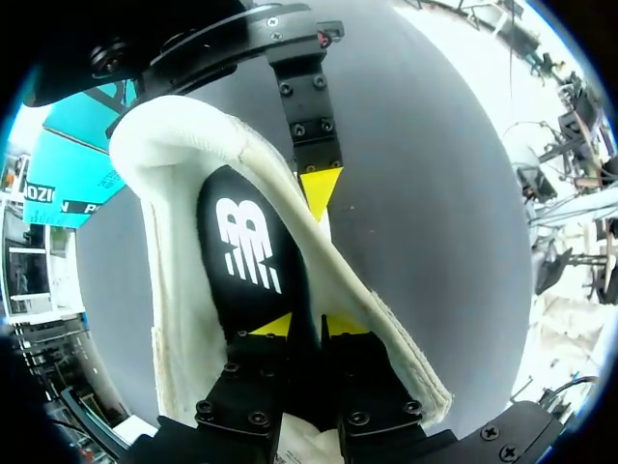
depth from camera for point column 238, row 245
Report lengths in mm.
112 millimetres
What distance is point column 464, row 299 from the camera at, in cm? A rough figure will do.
13 centimetres
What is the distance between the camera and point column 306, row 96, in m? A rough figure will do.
0.07 metres
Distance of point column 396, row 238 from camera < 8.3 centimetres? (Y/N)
N
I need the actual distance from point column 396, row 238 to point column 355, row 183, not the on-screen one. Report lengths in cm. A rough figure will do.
5 centimetres
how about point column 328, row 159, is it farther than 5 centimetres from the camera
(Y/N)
Y
